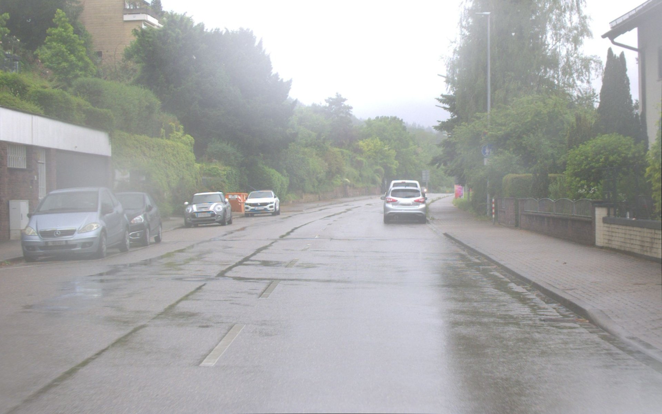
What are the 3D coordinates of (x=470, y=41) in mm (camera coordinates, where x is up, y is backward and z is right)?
(8572, -63274, 7583)

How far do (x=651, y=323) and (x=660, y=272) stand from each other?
6.36m

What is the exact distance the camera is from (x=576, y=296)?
1563 centimetres

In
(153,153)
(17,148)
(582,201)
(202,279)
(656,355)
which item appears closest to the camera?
(656,355)

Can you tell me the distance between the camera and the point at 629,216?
2639 centimetres

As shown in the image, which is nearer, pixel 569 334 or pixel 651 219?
pixel 569 334

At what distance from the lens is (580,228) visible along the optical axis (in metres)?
29.1

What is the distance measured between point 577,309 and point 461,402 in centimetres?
706

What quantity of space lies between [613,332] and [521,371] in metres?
3.30

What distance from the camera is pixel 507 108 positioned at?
59830 mm

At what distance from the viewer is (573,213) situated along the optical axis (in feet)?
101

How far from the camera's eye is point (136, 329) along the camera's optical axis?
500 inches

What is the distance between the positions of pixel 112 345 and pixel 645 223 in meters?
13.6

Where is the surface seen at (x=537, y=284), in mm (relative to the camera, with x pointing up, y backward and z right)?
(-1263, -18360, 3241)

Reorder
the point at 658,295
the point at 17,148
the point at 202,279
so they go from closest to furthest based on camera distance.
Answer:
the point at 658,295, the point at 202,279, the point at 17,148

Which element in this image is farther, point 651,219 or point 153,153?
point 153,153

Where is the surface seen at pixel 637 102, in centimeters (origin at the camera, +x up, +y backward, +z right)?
(361, -4265, 1114)

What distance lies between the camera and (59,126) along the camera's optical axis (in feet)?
124

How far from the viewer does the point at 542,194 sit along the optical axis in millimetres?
37434

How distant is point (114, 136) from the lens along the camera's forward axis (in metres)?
45.6

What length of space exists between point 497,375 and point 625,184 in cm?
1584

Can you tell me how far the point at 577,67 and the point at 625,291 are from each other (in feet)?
152

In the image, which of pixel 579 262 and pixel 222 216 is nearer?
pixel 579 262
